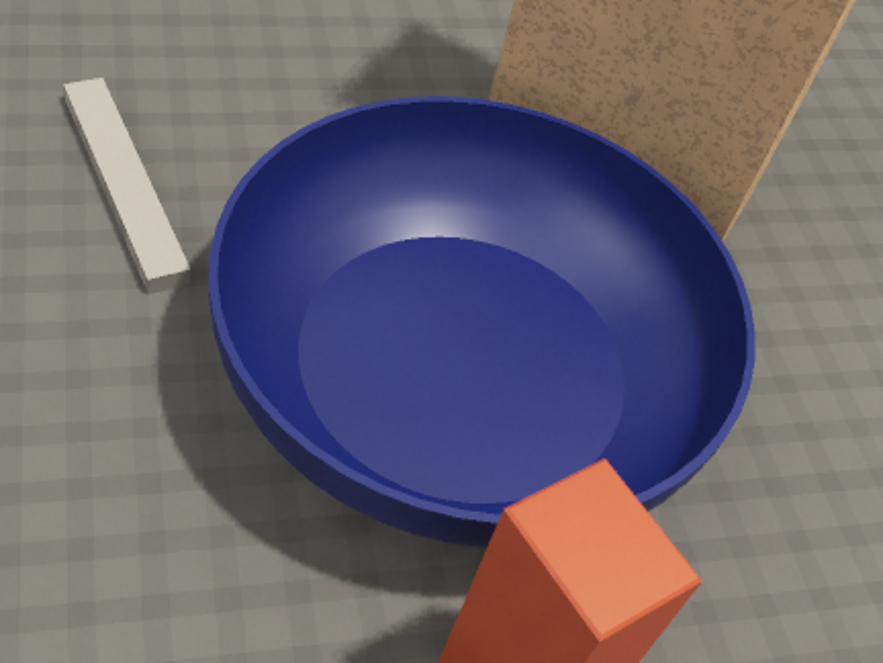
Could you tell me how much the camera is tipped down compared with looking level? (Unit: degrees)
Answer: 50
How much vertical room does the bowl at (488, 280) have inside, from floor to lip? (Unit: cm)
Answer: 3.7
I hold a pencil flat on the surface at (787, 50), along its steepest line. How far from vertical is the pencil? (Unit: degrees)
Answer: 0
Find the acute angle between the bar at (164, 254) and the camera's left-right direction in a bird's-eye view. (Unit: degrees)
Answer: 64
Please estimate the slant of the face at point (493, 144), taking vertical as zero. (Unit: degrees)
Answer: 18
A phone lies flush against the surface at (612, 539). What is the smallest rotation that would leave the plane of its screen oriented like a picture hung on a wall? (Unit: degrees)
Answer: 90
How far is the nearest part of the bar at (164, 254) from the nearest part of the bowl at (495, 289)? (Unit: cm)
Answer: 2.3
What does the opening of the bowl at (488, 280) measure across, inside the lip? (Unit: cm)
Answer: 15.1
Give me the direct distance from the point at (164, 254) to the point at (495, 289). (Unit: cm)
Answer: 10.6
